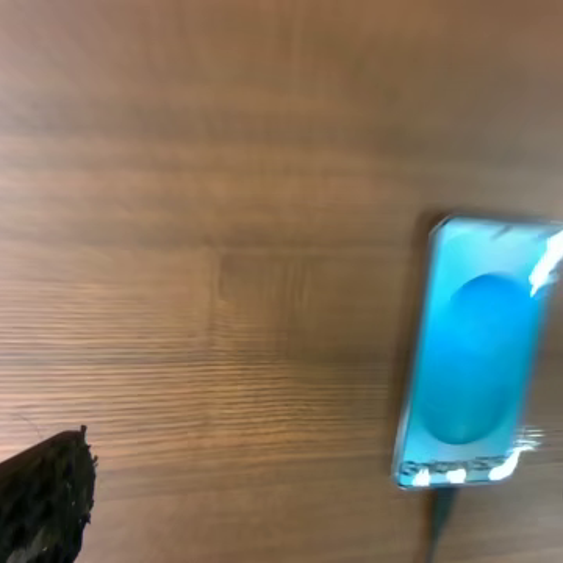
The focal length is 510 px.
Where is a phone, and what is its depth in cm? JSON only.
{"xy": [496, 257], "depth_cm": 25.0}
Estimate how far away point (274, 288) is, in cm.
23.1
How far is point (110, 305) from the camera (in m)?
0.213
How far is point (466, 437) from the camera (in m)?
0.274
